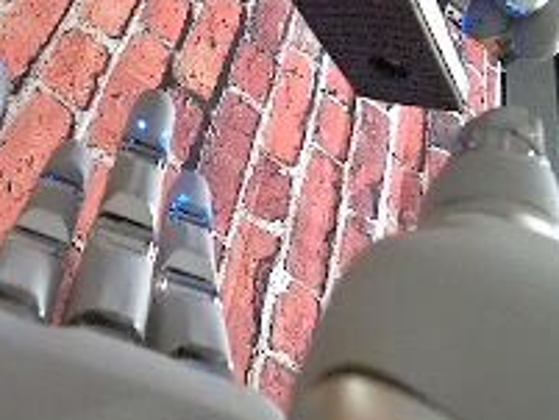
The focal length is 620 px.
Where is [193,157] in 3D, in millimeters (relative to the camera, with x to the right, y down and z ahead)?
(-105, -58, 717)

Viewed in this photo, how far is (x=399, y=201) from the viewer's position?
923 millimetres

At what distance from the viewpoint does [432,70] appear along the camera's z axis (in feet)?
0.614

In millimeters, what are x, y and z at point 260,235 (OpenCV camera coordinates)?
(-29, 26, 738)

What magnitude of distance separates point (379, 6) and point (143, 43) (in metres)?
0.616

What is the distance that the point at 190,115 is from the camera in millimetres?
740

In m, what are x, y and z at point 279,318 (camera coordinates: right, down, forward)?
(-0.006, 0.111, 0.710)

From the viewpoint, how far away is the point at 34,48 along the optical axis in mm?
640

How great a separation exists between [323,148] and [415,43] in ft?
2.252

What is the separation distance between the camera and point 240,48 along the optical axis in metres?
0.843

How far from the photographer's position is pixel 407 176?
37.67 inches

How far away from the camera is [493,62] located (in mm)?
1264

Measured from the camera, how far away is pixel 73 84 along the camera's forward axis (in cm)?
65.3

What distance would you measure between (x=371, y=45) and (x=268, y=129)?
0.631 metres

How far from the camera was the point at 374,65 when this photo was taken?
19.4 centimetres
